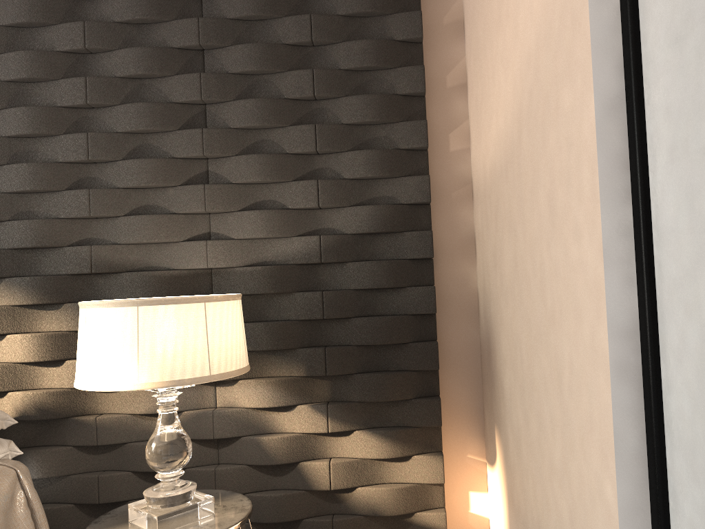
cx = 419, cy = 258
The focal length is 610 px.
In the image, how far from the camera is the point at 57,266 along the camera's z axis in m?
2.14

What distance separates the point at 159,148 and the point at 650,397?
1.96 m

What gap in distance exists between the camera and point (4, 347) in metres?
2.12

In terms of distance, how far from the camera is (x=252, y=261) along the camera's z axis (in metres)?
2.17

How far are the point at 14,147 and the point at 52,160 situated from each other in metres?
0.14

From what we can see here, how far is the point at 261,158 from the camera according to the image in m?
2.15

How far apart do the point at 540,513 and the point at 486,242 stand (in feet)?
2.89

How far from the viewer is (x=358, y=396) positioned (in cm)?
215

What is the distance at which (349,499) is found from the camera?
2.15 metres

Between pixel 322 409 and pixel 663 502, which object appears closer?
pixel 663 502

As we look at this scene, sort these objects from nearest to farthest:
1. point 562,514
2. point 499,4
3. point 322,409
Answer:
point 562,514 → point 499,4 → point 322,409

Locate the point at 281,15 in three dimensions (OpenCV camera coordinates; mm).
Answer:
(-495, -878, 2189)

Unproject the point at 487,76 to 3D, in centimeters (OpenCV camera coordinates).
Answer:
(20, -52, 172)

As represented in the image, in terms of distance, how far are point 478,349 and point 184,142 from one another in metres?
1.30

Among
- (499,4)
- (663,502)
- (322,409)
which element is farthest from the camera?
(322,409)

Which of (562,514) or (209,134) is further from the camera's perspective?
(209,134)

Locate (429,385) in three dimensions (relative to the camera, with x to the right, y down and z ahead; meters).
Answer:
(0.04, 0.46, 2.18)

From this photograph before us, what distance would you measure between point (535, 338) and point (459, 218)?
1084mm

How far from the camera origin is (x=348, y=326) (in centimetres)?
216

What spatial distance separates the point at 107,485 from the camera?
2.09 m

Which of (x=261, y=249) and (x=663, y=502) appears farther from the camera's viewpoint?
(x=261, y=249)

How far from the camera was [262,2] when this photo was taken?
2.17 m

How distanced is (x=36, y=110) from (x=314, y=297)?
118 centimetres
